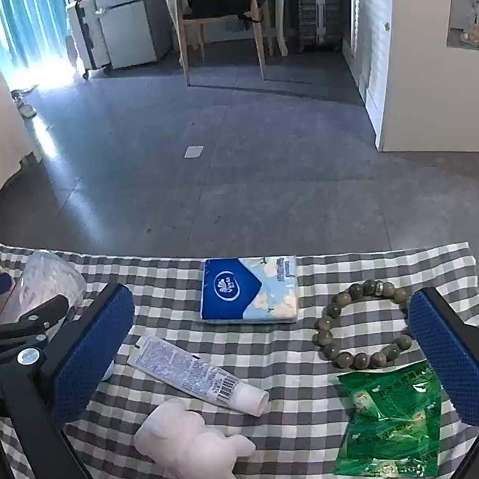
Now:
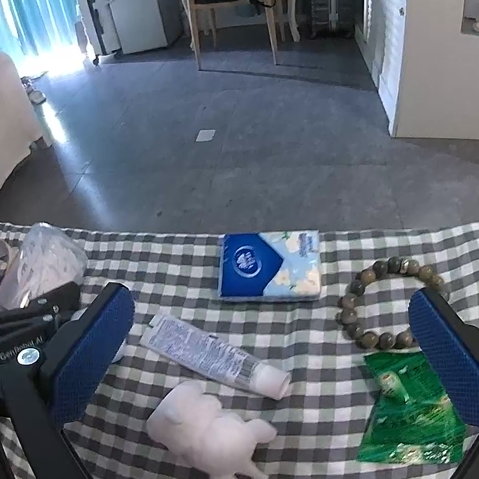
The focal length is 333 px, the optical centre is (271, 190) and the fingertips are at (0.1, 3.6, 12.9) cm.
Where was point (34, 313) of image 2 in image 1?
[27, 331]
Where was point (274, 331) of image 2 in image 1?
[254, 352]
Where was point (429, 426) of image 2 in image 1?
[402, 441]
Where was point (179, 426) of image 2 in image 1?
[164, 441]
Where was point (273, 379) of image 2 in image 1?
[252, 397]
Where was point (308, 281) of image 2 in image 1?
[285, 305]
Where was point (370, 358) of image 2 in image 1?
[345, 378]
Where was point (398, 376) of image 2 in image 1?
[371, 394]
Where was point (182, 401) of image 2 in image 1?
[167, 417]
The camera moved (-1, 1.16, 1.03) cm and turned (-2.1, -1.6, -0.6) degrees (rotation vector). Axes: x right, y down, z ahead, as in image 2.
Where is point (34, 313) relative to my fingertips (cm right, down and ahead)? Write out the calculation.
In image 1: (27, 331)
Lens distortion: too large to triangulate
Depth ≈ 17.1 cm
Right of the camera ≈ -16.0 cm
Down from the camera ≈ 8.3 cm
Offset = (right, down, depth) − fingertips = (-16.0, 8.3, 17.1) − (0.1, 3.6, 12.9) = (-16.1, 4.7, 4.2) cm
If I closed now, would that point be between the fingertips? no
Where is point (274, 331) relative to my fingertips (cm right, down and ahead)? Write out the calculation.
In image 1: (254, 352)
Lens distortion: too large to triangulate
Depth ≈ 22.2 cm
Right of the camera ≈ 0.3 cm
Down from the camera ≈ 10.0 cm
Offset = (right, down, depth) − fingertips = (0.3, 10.0, 22.2) − (0.1, 3.6, 12.9) = (0.2, 6.4, 9.3) cm
If I closed now, would that point be between the fingertips? no
